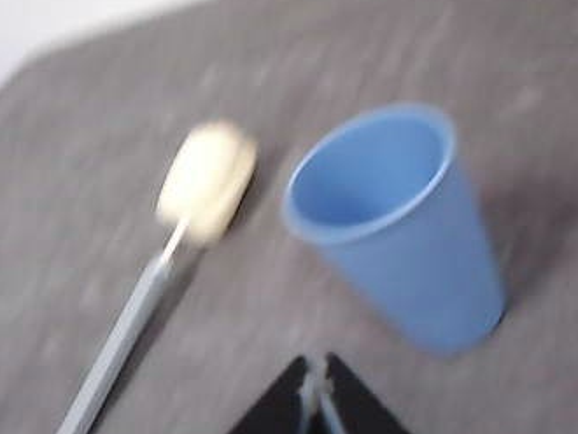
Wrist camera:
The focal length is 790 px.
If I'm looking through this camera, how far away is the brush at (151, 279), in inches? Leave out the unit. 20.9
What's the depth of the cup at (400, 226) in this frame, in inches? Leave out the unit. 12.6
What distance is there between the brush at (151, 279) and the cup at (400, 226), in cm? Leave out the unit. 25.5
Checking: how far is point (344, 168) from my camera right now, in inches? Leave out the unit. 15.3
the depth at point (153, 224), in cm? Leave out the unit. 62.2
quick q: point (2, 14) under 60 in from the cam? yes
